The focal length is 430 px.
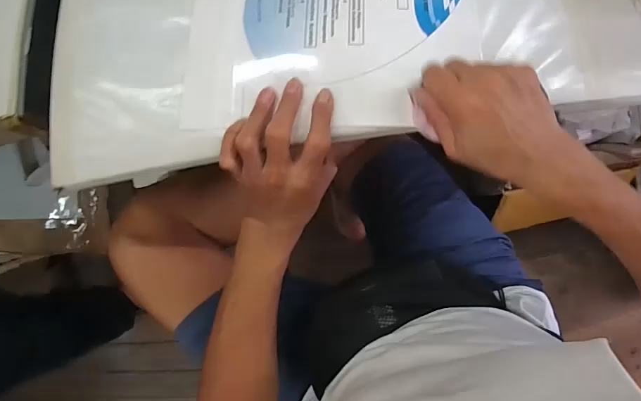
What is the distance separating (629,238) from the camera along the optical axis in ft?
0.931

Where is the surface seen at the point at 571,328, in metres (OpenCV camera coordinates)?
(0.713, 0.387, 1.066)

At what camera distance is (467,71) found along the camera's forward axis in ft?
1.052

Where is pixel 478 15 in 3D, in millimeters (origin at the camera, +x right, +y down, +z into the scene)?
(147, -181, 370)

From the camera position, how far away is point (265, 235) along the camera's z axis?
1.399 ft

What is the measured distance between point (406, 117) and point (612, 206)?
190 mm

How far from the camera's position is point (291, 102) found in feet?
1.175

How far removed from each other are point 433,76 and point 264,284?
253 millimetres

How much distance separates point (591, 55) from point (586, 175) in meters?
0.177

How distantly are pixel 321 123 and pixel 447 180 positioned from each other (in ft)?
0.935

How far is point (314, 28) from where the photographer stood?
0.375 metres

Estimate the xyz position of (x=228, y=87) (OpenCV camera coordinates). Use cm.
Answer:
(-8.5, -9.9, 37.1)

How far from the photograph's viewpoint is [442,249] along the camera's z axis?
20.19 inches

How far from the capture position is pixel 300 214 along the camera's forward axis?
1.370 ft

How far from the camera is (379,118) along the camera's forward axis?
367mm

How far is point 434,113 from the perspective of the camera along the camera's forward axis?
33.5 centimetres
